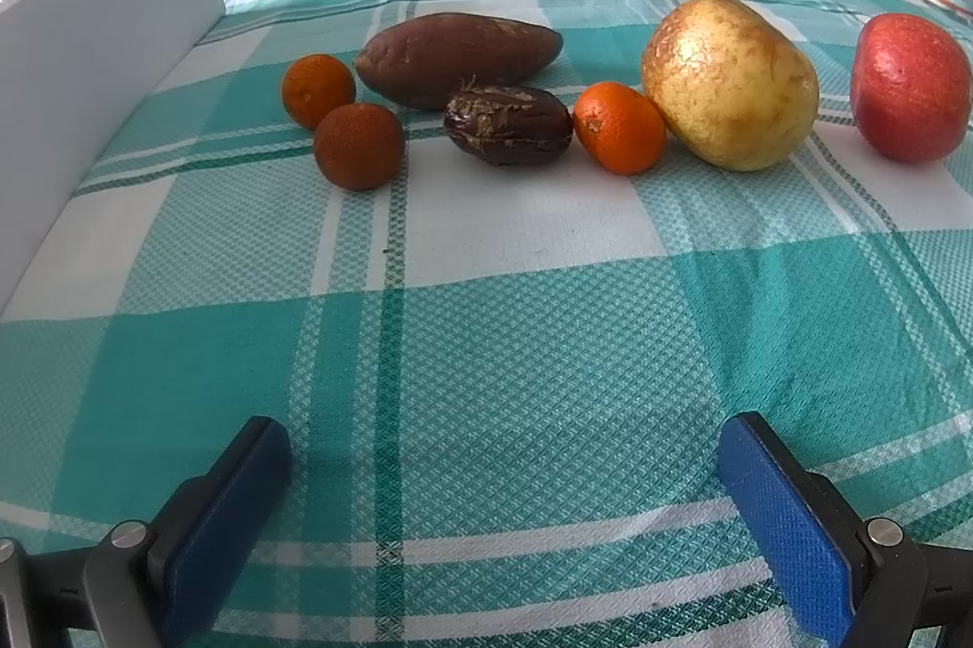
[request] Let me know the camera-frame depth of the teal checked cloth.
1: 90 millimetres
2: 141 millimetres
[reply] 1
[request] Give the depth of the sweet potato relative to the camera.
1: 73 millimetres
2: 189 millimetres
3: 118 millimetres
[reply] 2
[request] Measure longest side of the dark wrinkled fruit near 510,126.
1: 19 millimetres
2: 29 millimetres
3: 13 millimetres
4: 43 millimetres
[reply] 4
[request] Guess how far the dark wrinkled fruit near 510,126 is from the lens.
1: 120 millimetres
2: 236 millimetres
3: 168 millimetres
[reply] 3
